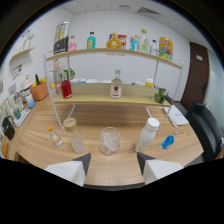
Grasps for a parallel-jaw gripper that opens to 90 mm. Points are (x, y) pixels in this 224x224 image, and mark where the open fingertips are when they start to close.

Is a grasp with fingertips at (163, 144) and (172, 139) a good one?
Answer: Yes

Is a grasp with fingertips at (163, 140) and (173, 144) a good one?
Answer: Yes

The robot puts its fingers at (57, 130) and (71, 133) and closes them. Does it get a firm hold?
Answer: No

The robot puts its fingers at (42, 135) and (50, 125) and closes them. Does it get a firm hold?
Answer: No

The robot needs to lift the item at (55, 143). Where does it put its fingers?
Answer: [[48, 138], [58, 130]]

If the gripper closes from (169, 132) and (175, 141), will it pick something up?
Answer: Yes

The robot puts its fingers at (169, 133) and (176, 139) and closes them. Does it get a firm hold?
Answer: Yes

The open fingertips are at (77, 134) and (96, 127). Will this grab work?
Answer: No

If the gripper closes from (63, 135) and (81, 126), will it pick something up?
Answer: Yes

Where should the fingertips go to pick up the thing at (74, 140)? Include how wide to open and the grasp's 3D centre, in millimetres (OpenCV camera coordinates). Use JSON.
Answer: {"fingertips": [[63, 133], [81, 127]], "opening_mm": 60, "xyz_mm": [-116, 52, 233]}

